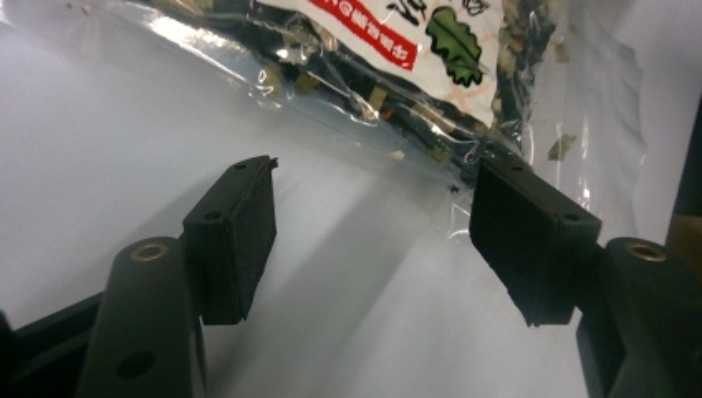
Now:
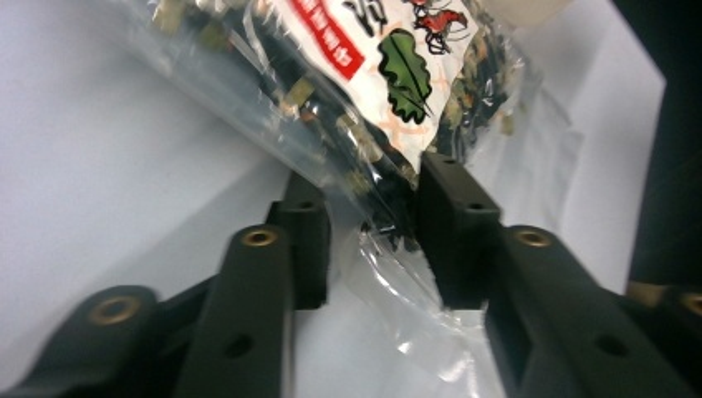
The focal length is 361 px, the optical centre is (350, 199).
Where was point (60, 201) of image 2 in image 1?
[186, 109]
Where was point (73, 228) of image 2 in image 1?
[198, 129]
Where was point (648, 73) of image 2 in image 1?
out of view
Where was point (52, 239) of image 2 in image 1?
[184, 137]
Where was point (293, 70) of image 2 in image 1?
moved
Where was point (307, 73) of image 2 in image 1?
moved
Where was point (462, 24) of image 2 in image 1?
out of view
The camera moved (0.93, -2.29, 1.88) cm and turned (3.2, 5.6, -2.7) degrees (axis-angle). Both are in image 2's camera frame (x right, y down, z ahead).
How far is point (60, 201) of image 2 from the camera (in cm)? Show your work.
Same point in image 1: (186, 109)
Lens distortion: small
With the camera's turn undone = (186, 109) rotated by (-3.2, -5.6, 2.7) degrees = (148, 117)
Disparity in x = 148 - 60 = 88 px
Pixels from centre = 148 - 350 = -202 px
Depth = (focal length × move right - pixels from centre × move ahead) / disparity = (361 × 0.93 - (-202) × 1.88) / 88 = (335.73 - (-379.76)) / 88 = 715.49 / 88 = 8.1 cm
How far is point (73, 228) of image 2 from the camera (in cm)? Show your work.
Same point in image 1: (198, 129)
Lens distortion: small
With the camera's turn undone = (198, 129) rotated by (-3.2, -5.6, 2.7) degrees = (160, 139)
Disparity in y = 139 - 228 = -89 px
Pixels from centre = 139 - 199 = -60 px
Depth = (focal length × move down - pixels from centre × move ahead) / disparity = (361 × (-2.29) - (-60) × 1.88) / (-89) = (-826.69 - (-112.8)) / (-89) = -713.89 / (-89) = 8.0 cm
